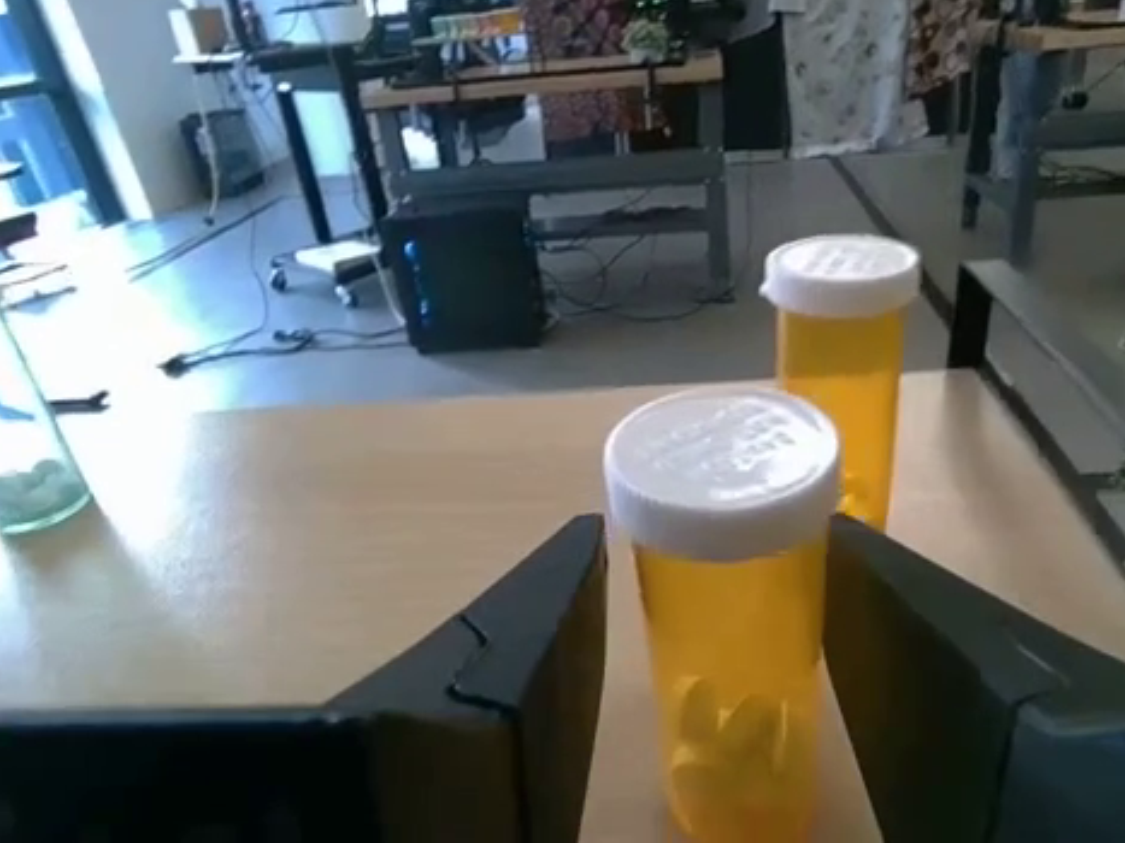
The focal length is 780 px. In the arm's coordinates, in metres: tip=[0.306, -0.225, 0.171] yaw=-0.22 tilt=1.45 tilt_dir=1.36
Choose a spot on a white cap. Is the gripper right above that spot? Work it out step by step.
White cap: at (721, 454)
Spot straight below the gripper: (724, 543)
Gap right in the image ≈ 0.001 m
Gap up in the image ≈ -0.009 m (measured parallel to the ground, though from here the point appears above the landing spot)
Image right, in the arm's axes = (cos(yaw), sin(yaw)) = (cos(-0.22), sin(-0.22)) = (0.976, -0.218)
Image up, in the arm's axes = (-sin(yaw), cos(yaw)) = (0.218, 0.976)
Move = gap right · image right + gap up · image up = 0.001 · (0.976, -0.218) + (-0.009) · (0.218, 0.976) = (-0.001, -0.009) m
Goal = tip + move = (0.306, -0.225) + (-0.001, -0.009) = (0.305, -0.234) m
Distance to move = √((-0.001)² + (-0.009)²) = 0.009 m
Lined up (within 0.02 m)? 0.009 < 0.02, so yes
